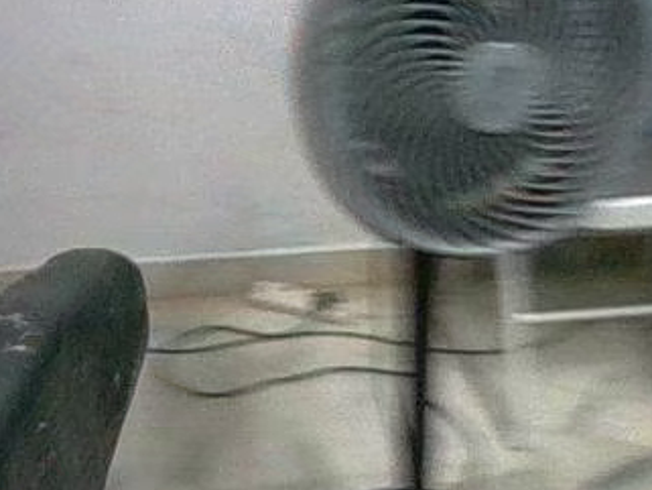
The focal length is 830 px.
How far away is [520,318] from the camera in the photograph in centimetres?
115.5

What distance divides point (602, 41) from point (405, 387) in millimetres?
399

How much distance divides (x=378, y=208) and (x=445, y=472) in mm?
647

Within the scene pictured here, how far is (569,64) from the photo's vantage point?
56.9 centimetres

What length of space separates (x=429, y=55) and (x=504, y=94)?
0.189 ft

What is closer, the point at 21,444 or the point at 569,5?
the point at 21,444

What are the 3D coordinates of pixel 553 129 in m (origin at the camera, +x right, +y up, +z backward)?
(0.162, 0.082, -0.582)

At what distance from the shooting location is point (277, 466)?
1118 mm

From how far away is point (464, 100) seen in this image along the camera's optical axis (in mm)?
554

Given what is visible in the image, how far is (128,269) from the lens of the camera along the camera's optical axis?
97mm

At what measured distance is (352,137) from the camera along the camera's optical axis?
0.561 metres

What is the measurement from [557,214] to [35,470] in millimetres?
567

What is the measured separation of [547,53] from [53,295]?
0.530 m

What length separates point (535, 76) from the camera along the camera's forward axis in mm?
559

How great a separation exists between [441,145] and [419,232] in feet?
0.208

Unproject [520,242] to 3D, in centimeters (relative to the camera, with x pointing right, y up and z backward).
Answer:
(14.2, 0.1, -59.6)

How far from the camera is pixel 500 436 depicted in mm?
1175

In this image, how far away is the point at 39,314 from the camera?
7.6cm

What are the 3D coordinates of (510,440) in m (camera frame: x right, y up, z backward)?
(0.265, -0.280, -1.168)
